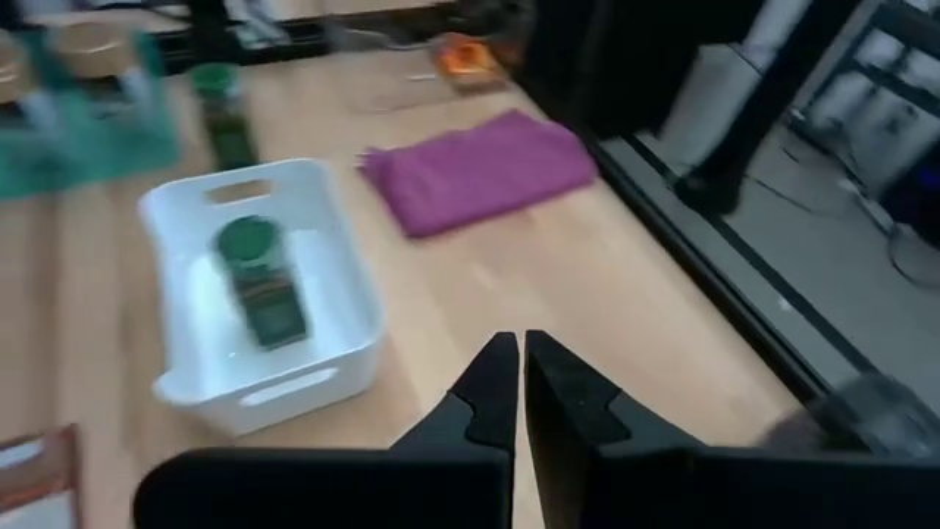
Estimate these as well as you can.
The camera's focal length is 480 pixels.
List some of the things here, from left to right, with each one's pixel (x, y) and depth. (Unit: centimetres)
1. teal tray: [87, 149], 44.4 cm
2. jar with wooden lid: [102, 58], 42.1 cm
3. white plastic basket: [215, 372], 36.2 cm
4. green-lid spice jar: [218, 87], 41.3 cm
5. green-lid spice jar: [251, 252], 29.8 cm
6. orange package: [466, 60], 66.1 cm
7. purple folded cloth: [513, 160], 53.8 cm

